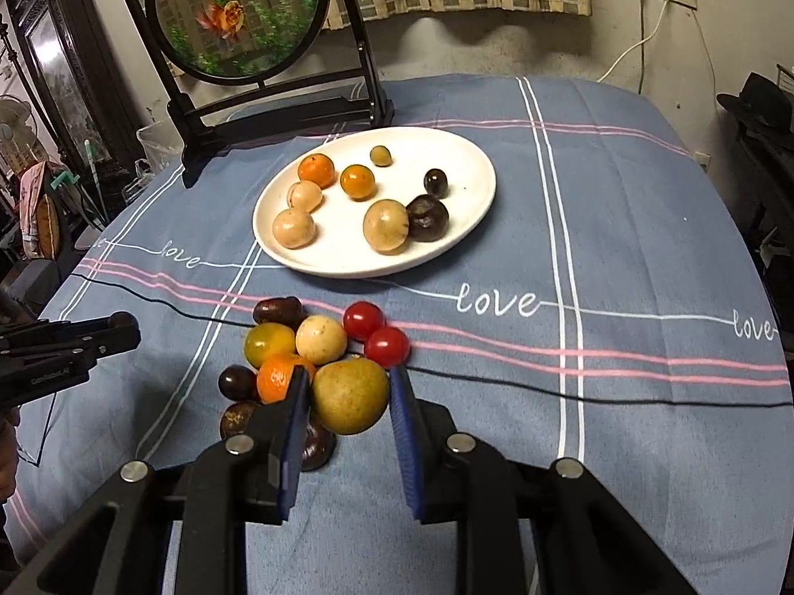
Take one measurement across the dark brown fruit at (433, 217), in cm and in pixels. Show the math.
True size ≈ 3.7 cm
Endpoints: (408, 219), (449, 216)
Apparent size = √((449 - 408)² + (219 - 216)²) = 41 px
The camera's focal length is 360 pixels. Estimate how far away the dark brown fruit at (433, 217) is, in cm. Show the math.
Distance = focal length × true size / apparent size = 360 × 3.7 / 41 = 32.5 cm
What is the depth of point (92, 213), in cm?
165.7
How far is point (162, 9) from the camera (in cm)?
38.5
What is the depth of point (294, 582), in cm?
16.3
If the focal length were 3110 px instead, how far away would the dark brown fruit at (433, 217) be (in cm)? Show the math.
Distance = focal length × true size / apparent size = 3110 × 3.7 / 41 = 280.7 cm
